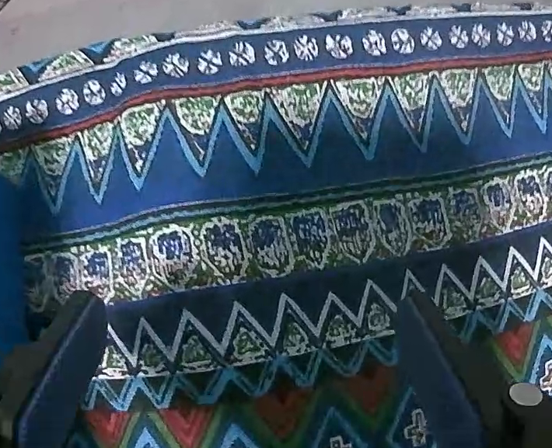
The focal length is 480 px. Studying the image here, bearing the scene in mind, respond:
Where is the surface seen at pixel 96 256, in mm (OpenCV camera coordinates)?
(-72, 14, 183)

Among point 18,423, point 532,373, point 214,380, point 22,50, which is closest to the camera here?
point 18,423

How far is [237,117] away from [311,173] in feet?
0.123

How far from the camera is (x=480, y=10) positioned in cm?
20.1

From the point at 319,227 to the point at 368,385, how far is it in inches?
2.59

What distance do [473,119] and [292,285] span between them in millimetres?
111

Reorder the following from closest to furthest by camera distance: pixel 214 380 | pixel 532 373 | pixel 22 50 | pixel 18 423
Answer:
pixel 18 423 → pixel 214 380 → pixel 532 373 → pixel 22 50

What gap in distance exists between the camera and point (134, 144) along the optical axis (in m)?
0.184

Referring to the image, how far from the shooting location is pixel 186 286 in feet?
0.565

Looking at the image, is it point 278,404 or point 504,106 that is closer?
point 278,404

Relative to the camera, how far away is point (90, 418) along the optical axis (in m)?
0.170

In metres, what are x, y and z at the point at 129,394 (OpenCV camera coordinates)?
(-0.054, 0.066, 0.168)

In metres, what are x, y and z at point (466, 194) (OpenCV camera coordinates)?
(0.084, -0.011, 0.199)

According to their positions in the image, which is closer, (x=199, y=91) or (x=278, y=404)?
(x=278, y=404)

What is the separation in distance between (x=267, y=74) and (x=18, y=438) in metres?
0.165

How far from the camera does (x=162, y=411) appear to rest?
0.164 meters

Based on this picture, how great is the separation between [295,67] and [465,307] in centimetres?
12.4

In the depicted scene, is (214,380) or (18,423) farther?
(214,380)

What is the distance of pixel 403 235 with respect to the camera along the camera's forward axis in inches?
7.57

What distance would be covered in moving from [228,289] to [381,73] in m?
0.111

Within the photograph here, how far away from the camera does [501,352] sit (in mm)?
188

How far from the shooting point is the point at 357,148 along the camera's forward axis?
196 mm

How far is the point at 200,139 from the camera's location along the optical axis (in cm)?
18.5
